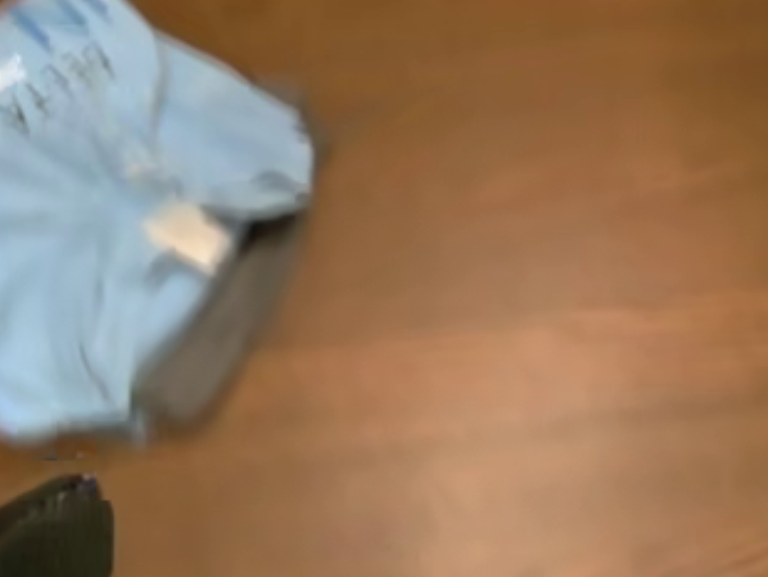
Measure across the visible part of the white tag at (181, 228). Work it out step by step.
Physical span ≈ 4.5 cm
Edges: (155, 213), (223, 253)
Apparent span = √((223 - 155)² + (253 - 213)²) = 79 px
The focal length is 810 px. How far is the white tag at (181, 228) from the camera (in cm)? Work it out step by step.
Distance = focal length × physical span / apparent span = 810 × 4.5 / 79 = 46.1 cm
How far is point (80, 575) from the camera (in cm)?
8.9
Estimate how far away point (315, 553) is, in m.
0.498
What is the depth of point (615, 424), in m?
0.553
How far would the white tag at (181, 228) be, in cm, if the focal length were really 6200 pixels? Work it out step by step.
Distance = focal length × physical span / apparent span = 6200 × 4.5 / 79 = 353.2 cm
